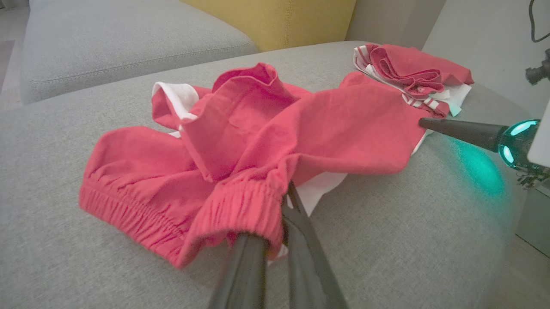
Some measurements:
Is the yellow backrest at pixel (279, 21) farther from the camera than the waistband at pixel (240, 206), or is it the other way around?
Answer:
the yellow backrest
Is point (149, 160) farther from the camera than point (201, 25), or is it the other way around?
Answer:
point (201, 25)
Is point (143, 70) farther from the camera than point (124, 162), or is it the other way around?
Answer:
point (143, 70)
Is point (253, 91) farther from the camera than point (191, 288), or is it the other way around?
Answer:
point (253, 91)
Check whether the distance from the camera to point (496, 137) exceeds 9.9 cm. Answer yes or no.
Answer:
yes
